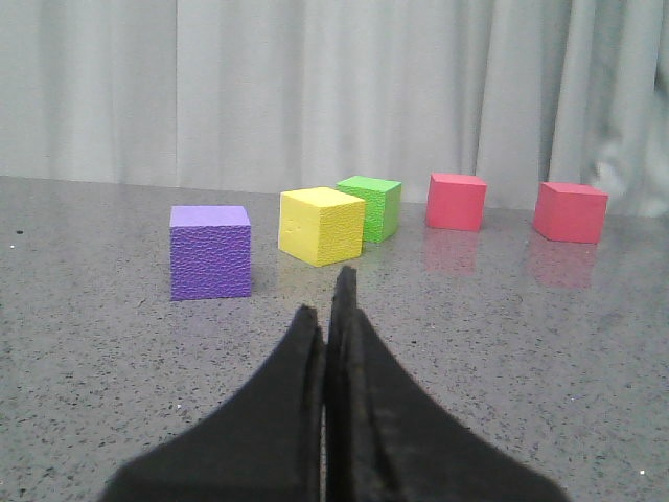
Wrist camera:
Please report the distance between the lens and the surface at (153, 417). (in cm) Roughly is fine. 26
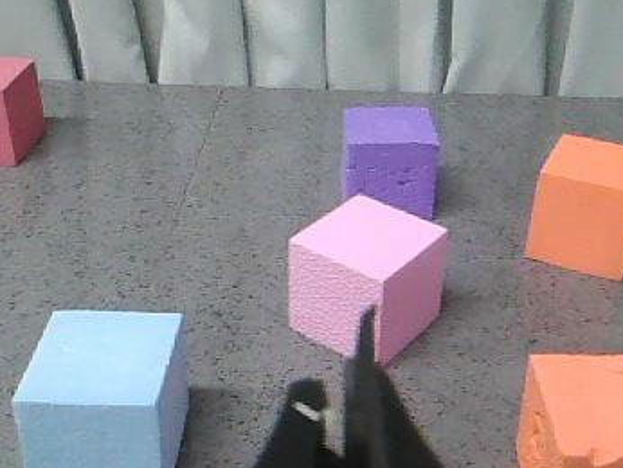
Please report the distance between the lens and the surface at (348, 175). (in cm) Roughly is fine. 57
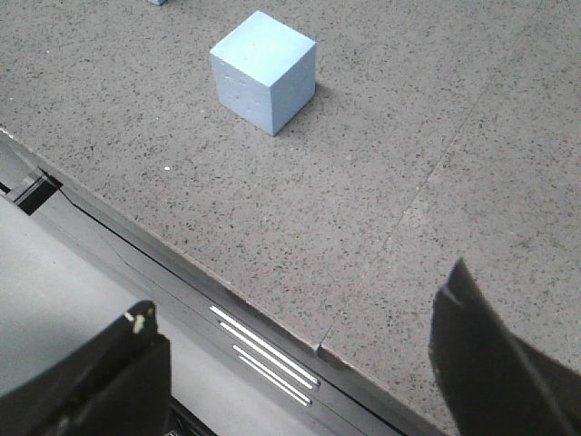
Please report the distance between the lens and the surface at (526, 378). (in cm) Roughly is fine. 7
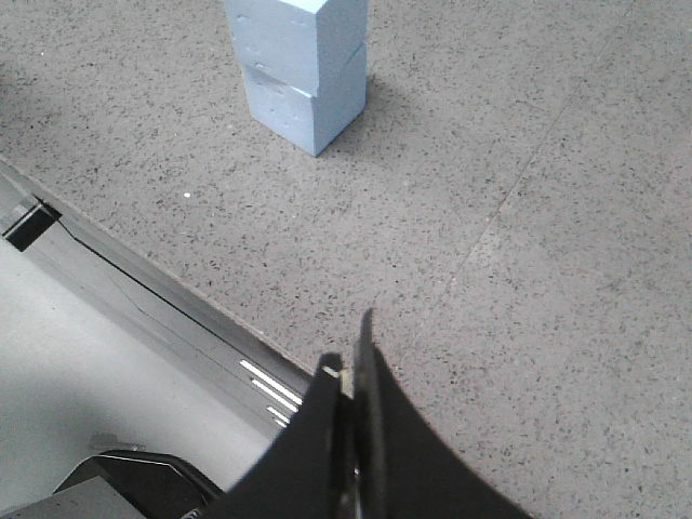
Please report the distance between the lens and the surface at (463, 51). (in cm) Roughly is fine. 42
